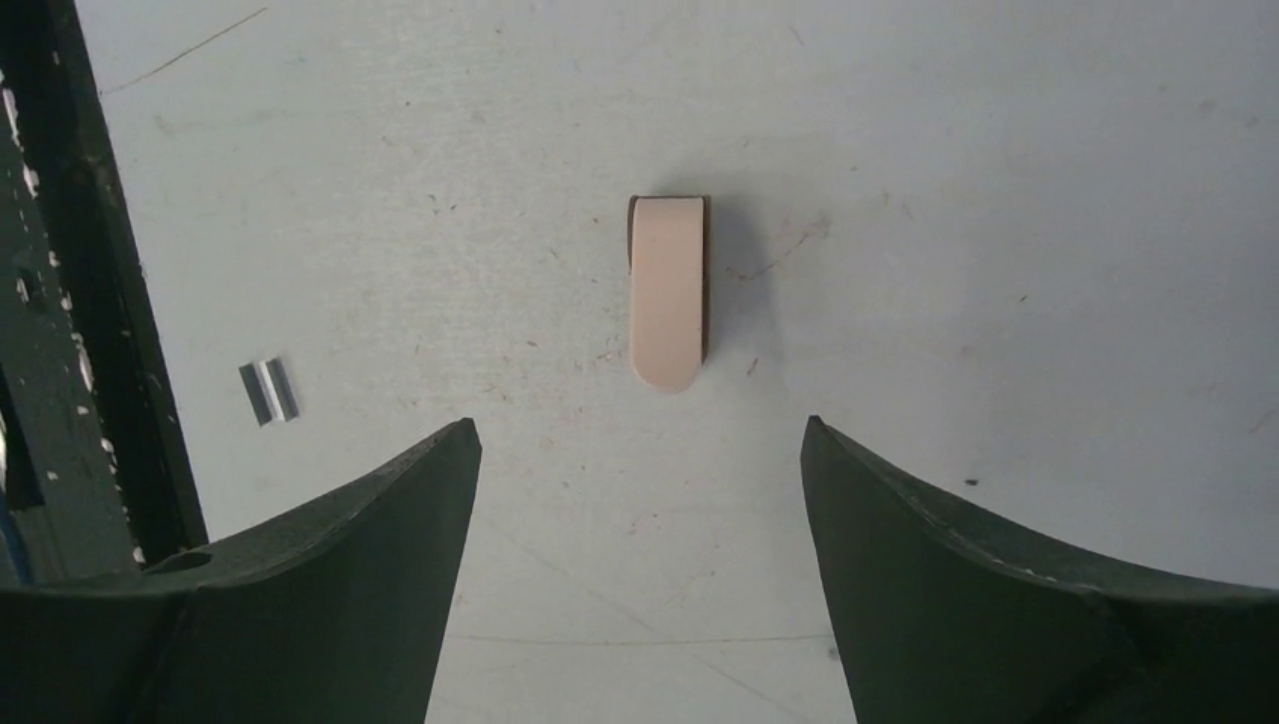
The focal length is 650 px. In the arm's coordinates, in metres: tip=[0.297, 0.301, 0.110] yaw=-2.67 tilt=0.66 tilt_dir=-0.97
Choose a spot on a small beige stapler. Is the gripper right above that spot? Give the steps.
Small beige stapler: pixel (668, 294)
Spot straight below the gripper: (657, 374)
Gap right in the picture ≈ 0.003 m
Gap up in the picture ≈ 0.024 m
Picture right, in the arm's axes = (cos(yaw), sin(yaw)) = (cos(-2.67), sin(-2.67)) = (-0.891, -0.454)
Picture up, in the arm's axes = (-sin(yaw), cos(yaw)) = (0.454, -0.891)
Move = gap right * picture right + gap up * picture up = 0.003 * (-0.891, -0.454) + 0.024 * (0.454, -0.891) = (0.008, -0.023) m
New position = tip + move = (0.297, 0.301) + (0.008, -0.023) = (0.305, 0.278) m
Length of the move = sqrt(0.008^2 + (-0.023)^2) = 0.024 m
Lined up (within 0.02 m)? 0.024 >= 0.02, so no
